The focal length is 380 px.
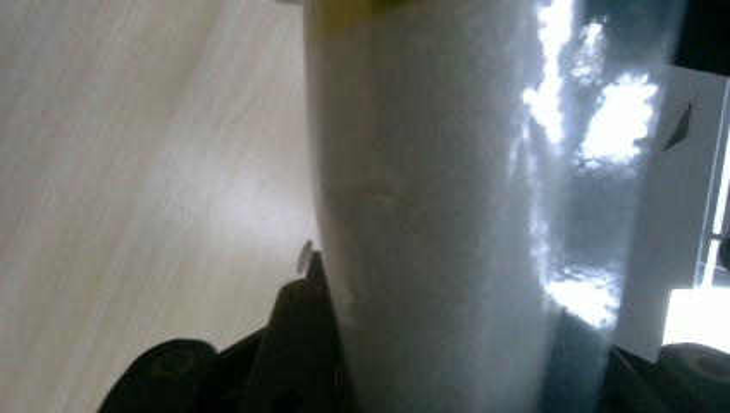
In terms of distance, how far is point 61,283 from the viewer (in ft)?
0.587

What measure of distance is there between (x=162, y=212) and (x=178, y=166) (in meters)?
0.031

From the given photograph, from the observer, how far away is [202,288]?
0.300 metres

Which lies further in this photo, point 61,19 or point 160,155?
point 160,155

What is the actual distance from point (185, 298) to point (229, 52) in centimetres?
18.3

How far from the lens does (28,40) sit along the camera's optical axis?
14.1cm

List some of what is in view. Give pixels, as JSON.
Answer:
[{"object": "bag", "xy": [448, 207]}]

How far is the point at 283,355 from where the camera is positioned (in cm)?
6.1

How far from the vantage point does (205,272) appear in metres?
0.300

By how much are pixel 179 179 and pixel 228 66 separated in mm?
87

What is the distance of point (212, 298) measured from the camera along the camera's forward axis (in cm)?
32.0

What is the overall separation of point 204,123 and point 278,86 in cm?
10.6

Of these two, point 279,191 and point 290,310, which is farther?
point 279,191

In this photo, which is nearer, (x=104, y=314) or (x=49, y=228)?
(x=49, y=228)

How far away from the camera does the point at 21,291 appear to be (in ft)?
0.531

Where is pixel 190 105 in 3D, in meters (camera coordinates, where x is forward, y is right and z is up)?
(0.234, -0.109, 0.063)

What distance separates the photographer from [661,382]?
6.2 centimetres

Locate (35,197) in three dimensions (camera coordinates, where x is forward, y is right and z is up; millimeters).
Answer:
(157, -139, 4)
